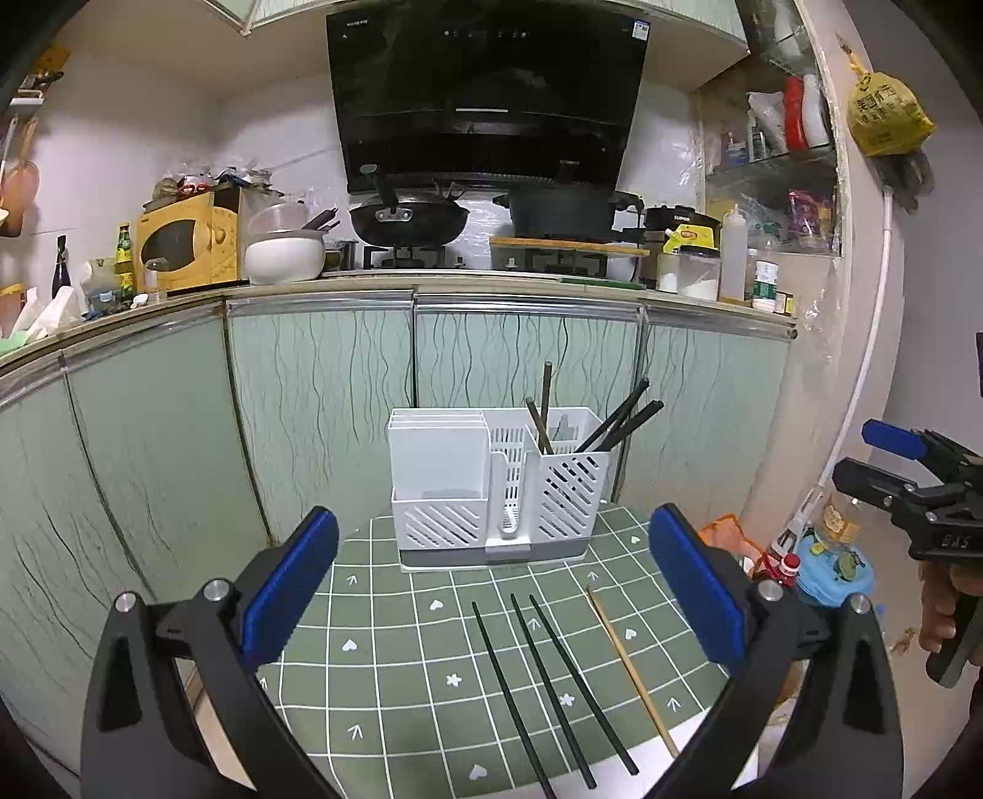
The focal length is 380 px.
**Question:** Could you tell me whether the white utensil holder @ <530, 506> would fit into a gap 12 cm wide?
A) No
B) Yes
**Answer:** A) No

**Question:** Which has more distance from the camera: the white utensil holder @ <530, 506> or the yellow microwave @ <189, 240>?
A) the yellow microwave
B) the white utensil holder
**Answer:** A) the yellow microwave

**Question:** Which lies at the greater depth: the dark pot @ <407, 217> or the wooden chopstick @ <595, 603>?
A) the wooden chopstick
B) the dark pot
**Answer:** B) the dark pot

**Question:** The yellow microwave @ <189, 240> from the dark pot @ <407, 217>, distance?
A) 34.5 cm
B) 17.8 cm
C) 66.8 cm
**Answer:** C) 66.8 cm

